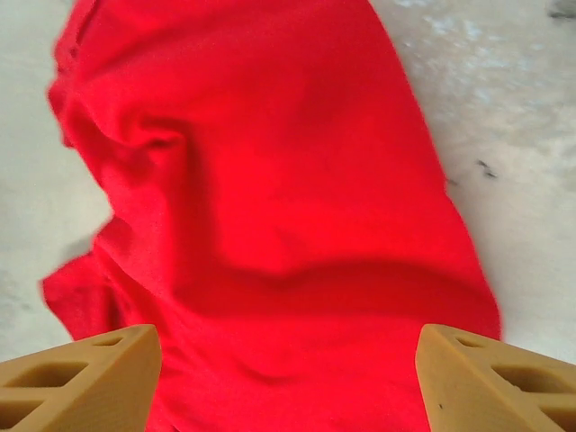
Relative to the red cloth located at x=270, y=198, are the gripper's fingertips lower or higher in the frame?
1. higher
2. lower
2
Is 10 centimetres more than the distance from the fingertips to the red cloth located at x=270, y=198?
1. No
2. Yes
2
